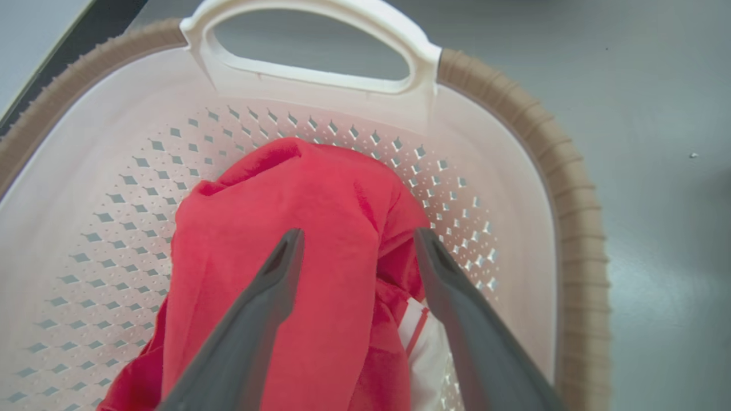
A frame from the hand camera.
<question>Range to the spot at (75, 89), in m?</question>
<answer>Approximately 0.11 meters.</answer>
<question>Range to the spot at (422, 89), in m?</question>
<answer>Approximately 0.11 meters.</answer>
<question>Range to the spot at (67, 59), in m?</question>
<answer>Approximately 0.29 meters.</answer>
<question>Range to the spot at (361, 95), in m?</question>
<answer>Approximately 0.12 meters.</answer>
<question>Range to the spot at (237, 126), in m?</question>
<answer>Approximately 0.16 meters.</answer>
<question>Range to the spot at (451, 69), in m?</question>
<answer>Approximately 0.10 meters.</answer>
